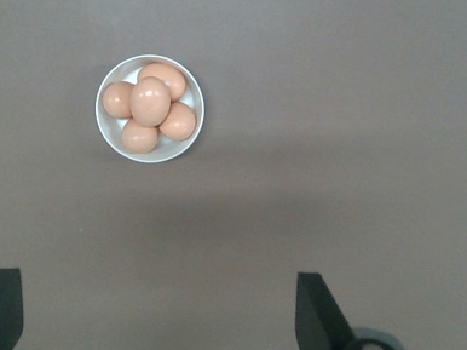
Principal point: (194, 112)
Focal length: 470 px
[request] Quick one: the eggs relative to the gripper fingertips, in metres, axes x right, y down, z forward?
[reply] [-0.035, -0.062, 0.341]
